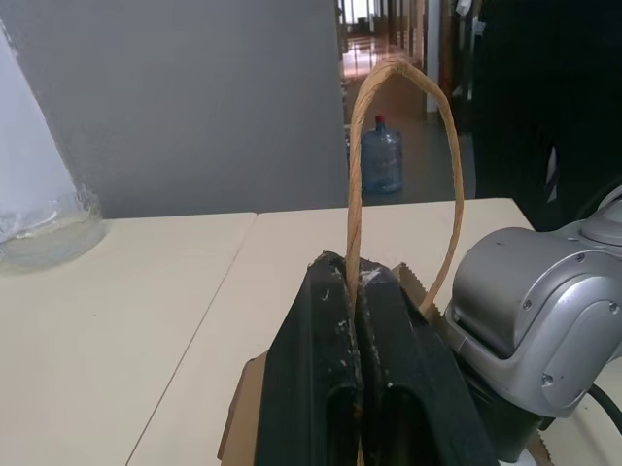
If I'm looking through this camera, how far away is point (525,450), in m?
0.201 meters
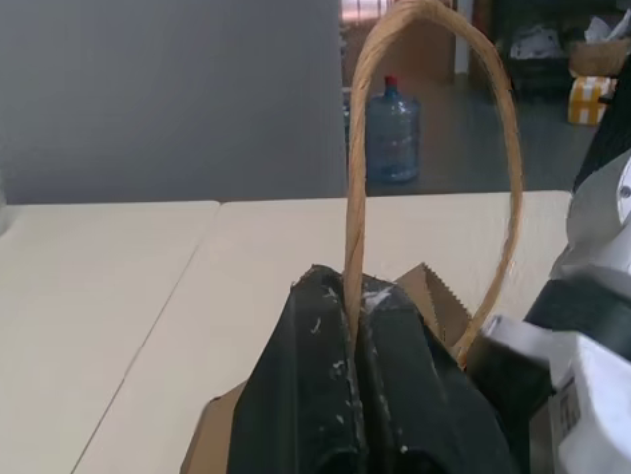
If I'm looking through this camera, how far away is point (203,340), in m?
0.417 meters
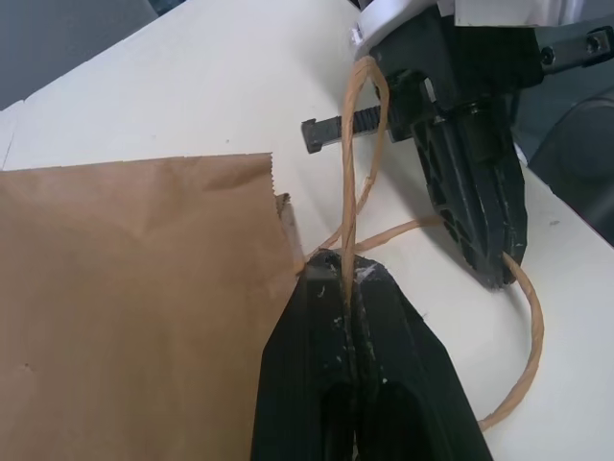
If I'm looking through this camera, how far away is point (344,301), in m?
0.072 meters
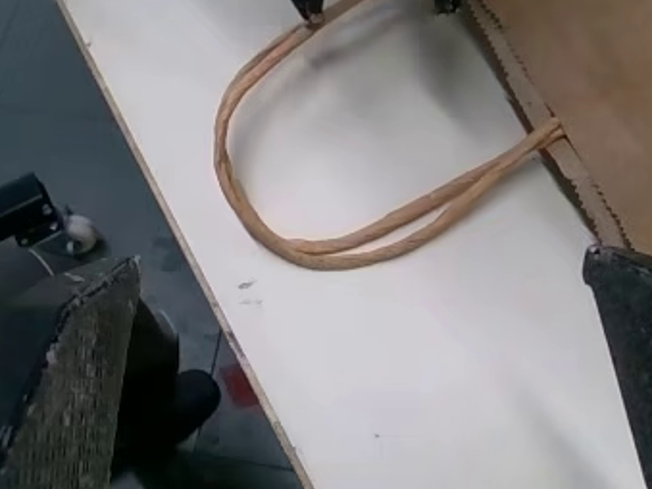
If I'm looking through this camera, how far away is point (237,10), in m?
0.261 meters
